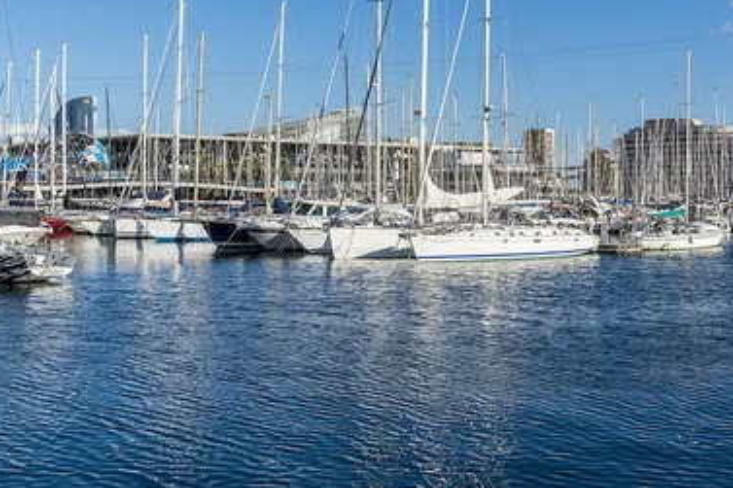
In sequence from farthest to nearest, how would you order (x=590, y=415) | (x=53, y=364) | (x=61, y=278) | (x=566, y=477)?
(x=61, y=278)
(x=53, y=364)
(x=590, y=415)
(x=566, y=477)

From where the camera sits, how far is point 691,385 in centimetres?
2930

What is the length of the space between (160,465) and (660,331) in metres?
23.9

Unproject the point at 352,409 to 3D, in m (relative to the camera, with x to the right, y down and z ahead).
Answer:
(-0.31, 3.96, 26.60)

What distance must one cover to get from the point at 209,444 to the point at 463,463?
5479 millimetres

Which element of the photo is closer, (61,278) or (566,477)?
(566,477)

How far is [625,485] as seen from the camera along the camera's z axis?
2005 centimetres

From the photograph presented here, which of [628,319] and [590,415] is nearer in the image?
[590,415]

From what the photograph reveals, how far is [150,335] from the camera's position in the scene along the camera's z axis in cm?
3944

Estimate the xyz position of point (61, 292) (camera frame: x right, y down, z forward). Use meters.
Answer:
(-14.21, 2.24, 52.36)

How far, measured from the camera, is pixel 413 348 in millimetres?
35846

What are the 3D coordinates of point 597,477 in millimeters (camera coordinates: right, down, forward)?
(4341, 4377, 20534)

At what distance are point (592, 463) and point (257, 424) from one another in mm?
7744

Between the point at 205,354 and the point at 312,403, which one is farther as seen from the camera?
the point at 205,354

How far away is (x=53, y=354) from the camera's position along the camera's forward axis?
3456 centimetres

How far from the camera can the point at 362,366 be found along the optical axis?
3245 cm

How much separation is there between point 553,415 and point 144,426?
938 centimetres

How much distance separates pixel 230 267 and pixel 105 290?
49.7 feet

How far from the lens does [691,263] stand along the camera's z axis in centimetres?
7477

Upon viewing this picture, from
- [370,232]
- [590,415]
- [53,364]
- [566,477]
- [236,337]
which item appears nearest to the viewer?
[566,477]

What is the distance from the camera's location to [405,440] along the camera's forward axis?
2364 centimetres

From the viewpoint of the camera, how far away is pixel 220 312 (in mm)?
46153

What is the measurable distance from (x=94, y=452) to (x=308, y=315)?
70.8 feet
